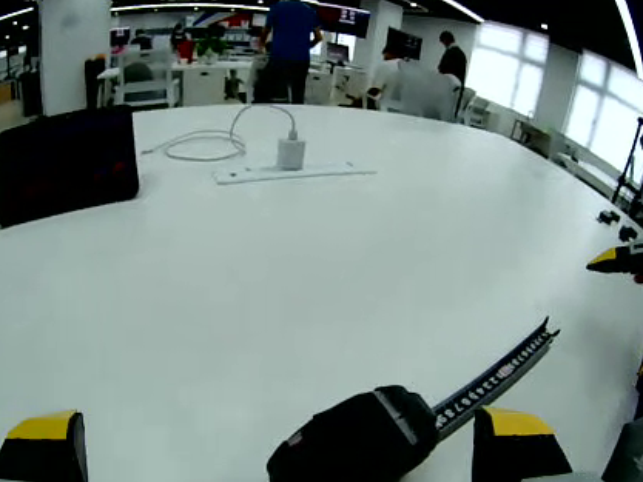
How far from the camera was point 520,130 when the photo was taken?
4.38 metres

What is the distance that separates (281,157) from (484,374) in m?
0.44

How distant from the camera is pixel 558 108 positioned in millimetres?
3936

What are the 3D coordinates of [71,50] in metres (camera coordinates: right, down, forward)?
(-3.828, -3.112, 3.392)

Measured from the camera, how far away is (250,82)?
2.91 m

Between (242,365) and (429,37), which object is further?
(429,37)

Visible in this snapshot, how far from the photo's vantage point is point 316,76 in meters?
3.38

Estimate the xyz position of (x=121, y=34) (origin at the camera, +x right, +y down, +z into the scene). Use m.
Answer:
(-3.340, -3.639, 4.053)

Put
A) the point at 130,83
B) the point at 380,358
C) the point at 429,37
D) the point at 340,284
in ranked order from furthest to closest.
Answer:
the point at 429,37 → the point at 130,83 → the point at 340,284 → the point at 380,358

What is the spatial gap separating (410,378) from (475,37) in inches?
264.73

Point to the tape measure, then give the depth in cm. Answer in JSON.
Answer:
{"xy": [353, 451], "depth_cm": 11.1}

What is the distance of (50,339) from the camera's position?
0.20m

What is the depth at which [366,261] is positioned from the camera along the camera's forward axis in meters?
0.37

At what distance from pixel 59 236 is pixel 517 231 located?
27.71 inches

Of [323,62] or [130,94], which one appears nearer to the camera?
[130,94]

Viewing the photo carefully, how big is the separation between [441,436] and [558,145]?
5.29 meters

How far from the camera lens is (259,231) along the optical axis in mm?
381

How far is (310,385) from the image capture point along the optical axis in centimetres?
22.2
